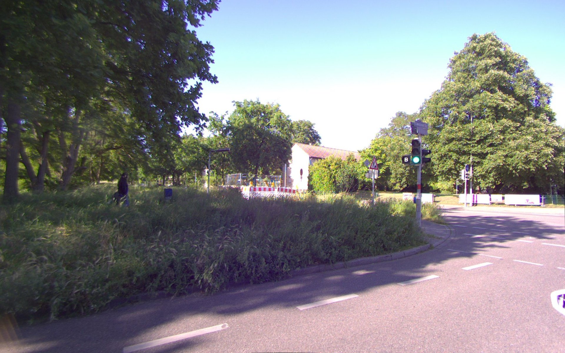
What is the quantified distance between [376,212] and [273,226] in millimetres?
2701

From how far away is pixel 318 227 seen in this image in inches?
261

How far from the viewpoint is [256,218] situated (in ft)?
23.7

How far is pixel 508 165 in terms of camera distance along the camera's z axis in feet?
80.6

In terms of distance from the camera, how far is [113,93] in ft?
20.7

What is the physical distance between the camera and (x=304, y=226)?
6.36 m

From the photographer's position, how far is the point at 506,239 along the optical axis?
8.53m

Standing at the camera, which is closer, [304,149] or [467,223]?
[467,223]

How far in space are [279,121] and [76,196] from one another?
22627 millimetres

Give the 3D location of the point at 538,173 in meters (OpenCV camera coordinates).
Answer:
(22.46, -0.39, 25.67)

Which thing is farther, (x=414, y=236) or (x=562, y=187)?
(x=562, y=187)

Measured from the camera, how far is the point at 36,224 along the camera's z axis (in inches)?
236

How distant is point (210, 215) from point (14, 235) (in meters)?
3.30

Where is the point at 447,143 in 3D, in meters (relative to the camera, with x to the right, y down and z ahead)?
(15.69, -3.20, 27.93)

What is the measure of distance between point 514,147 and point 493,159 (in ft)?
6.58

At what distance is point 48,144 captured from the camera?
22497 mm

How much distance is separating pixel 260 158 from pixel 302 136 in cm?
5028

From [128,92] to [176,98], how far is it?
122cm

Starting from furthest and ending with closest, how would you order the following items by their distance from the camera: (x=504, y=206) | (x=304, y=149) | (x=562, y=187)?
(x=304, y=149), (x=562, y=187), (x=504, y=206)

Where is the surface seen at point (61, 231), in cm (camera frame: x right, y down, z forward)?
(-411, 95, 534)

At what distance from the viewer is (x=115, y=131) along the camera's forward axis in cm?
2676

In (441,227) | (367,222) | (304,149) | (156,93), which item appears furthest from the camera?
(304,149)
